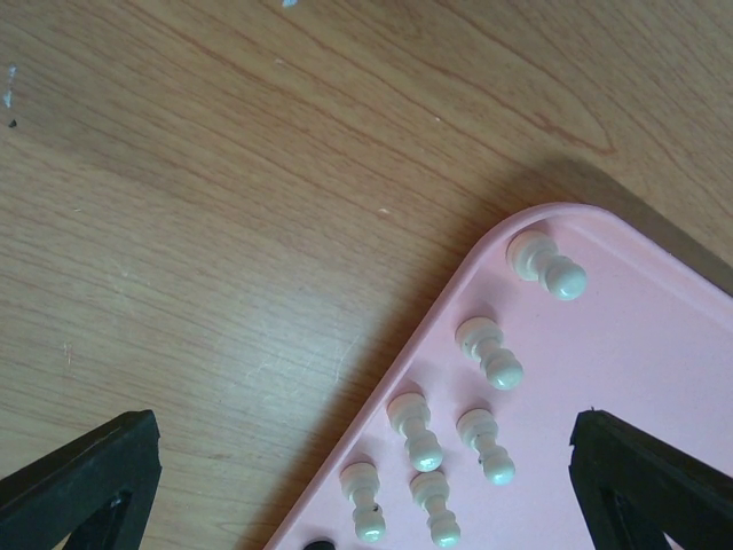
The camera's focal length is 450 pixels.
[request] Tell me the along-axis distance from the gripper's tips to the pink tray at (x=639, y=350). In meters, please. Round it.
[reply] Around 0.08 m forward.
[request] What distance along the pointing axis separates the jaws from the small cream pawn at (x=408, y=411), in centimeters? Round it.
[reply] 6 cm more.
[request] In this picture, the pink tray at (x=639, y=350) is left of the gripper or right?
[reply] Right, no doubt.
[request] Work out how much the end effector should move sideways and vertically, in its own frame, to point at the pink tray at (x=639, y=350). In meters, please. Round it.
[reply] Go 0.11 m right and 0.03 m down.
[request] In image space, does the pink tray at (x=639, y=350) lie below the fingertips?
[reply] No.
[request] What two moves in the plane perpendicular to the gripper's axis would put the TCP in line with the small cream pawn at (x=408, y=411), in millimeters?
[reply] Go 16 mm right and 42 mm down.
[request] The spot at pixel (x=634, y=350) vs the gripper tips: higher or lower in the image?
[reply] In the image, the spot at pixel (x=634, y=350) appears higher than the gripper tips.
